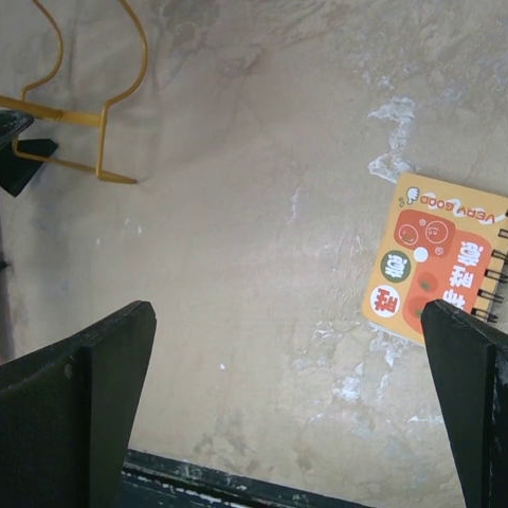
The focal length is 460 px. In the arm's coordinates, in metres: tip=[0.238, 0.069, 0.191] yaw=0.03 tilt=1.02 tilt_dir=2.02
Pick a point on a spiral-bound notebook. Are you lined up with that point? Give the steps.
Spiral-bound notebook: at (439, 259)
Spot straight below the gripper: (440, 283)
Offset right in the picture ≈ 0.000 m
Offset up in the picture ≈ 0.015 m
Picture right, in the arm's axes = (cos(yaw), sin(yaw)) = (cos(0.03), sin(0.03)) = (1.000, 0.030)
Picture up, in the arm's axes = (-sin(yaw), cos(yaw)) = (-0.030, 1.000)
Move = offset right × picture right + offset up × picture up = 0.000 × (1.000, 0.030) + 0.015 × (-0.030, 1.000) = (0.000, 0.015) m
Target = tip + move = (0.238, 0.069) + (0.000, 0.015) = (0.238, 0.084) m
Length of the move = √(0.000² + 0.015²) = 0.015 m
Lined up (within 0.02 m)? 0.015 < 0.02, so yes
